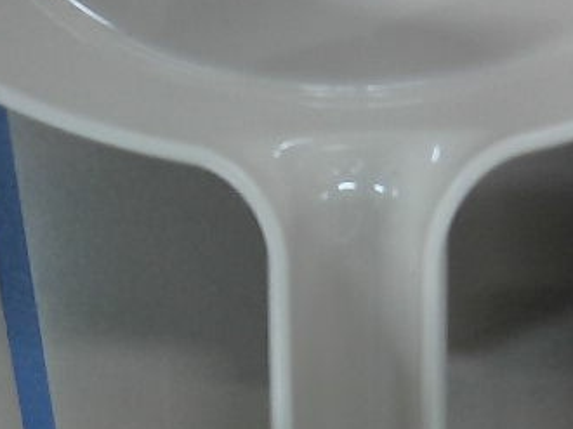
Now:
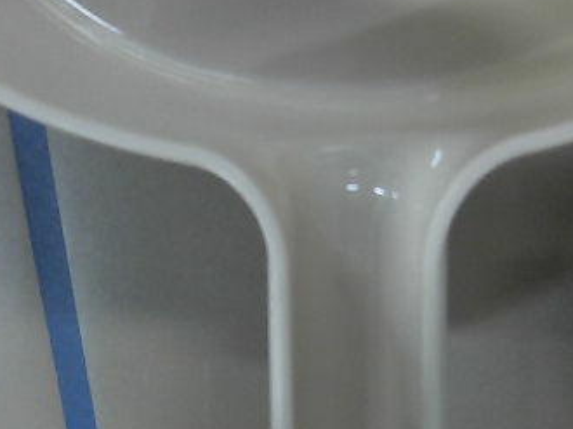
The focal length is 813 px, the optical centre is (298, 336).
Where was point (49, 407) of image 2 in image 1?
[3, 370]
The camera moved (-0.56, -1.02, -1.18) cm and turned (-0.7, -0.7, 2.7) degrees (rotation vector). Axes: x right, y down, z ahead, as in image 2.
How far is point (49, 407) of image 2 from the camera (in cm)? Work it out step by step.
In image 1: (3, 370)
Lens distortion: small
Corrected for the turn = (3, 370) rotated by (0.7, 0.7, -2.7) degrees = (16, 373)
Shift in y = 373 - 407 = -34 px
Pixels from centre = 373 - 336 = 37 px
Depth = (focal length * move down - pixels from centre * move ahead) / shift = (813 * (-1.02) - 37 * (-1.18)) / (-34) = (-829.26 - (-43.66)) / (-34) = -785.6 / (-34) = 23.1 cm
